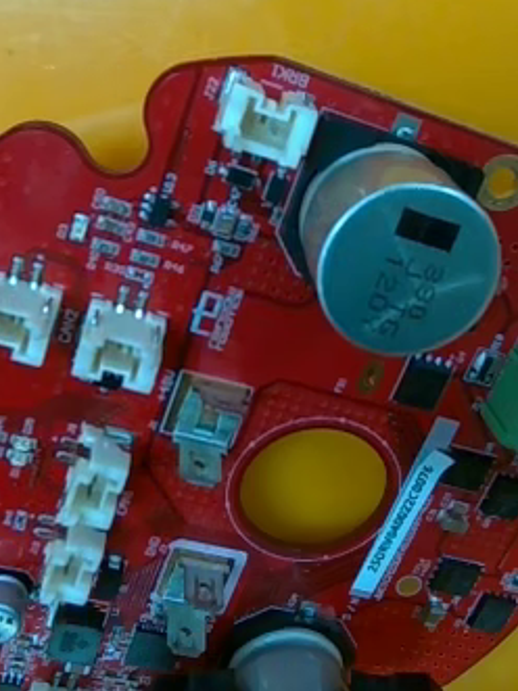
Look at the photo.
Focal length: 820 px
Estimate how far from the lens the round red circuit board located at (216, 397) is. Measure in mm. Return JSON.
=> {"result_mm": 95}
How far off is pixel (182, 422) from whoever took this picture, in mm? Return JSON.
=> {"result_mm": 96}
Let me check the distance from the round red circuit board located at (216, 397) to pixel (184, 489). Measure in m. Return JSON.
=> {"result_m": 0.013}
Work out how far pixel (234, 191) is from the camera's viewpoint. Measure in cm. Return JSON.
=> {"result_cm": 8.5}
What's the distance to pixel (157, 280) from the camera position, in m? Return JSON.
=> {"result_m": 0.088}
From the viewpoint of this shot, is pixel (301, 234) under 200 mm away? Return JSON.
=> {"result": true}
